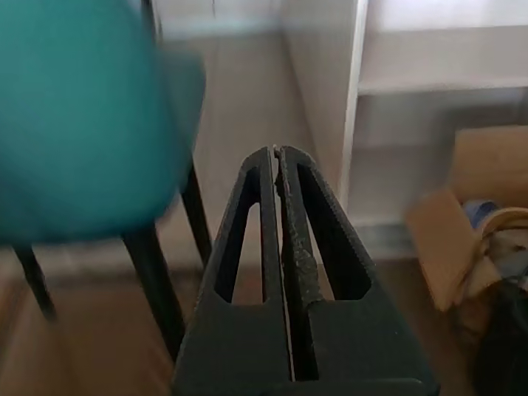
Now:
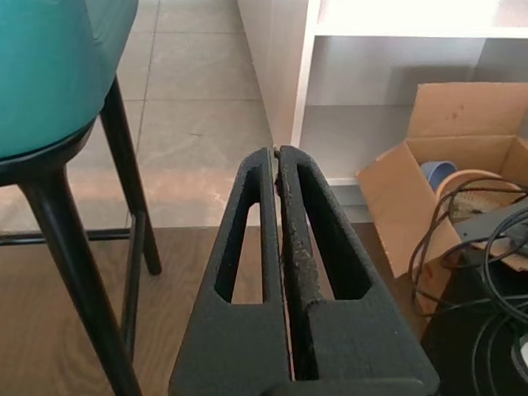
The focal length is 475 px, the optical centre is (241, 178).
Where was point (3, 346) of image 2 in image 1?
[95, 370]
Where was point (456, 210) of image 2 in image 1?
[498, 247]
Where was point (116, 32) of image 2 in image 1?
[191, 122]
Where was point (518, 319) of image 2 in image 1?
out of view
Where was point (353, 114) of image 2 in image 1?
[400, 155]
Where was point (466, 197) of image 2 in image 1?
[509, 234]
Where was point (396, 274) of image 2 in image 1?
[440, 308]
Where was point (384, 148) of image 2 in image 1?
[430, 187]
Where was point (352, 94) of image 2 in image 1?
[399, 136]
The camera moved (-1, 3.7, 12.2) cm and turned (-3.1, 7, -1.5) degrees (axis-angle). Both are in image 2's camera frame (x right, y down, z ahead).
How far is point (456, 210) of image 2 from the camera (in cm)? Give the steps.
Match in image 1: (498, 247)
Lens distortion: small
Corrected for the turn = (498, 247) rotated by (3.1, -7, 1.5) degrees = (425, 223)
Parallax in x = 425 - 456 = -31 px
Pixels from centre = 425 - 241 = 184 px
Depth = (focal length * move right - pixels from centre * move ahead) / parallax = (475 * (-1) - 184 * 12.2) / (-31) = (-475 - 2244.8) / (-31) = -2719.8 / (-31) = 87.7 cm
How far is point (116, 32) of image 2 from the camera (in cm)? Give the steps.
Match in image 1: (191, 122)
Lens distortion: small
Corrected for the turn = (191, 122) rotated by (3.1, -7, 1.5) degrees = (132, 92)
Parallax in y = 92 - 32 = 60 px
Pixels from centre = 92 - 178 = -86 px
Depth = (focal length * move down - pixels from centre * move ahead) / parallax = (475 * 3.7 - (-86) * 12.2) / 60 = (1757.5 - (-1049.2)) / 60 = 2806.7 / 60 = 46.8 cm
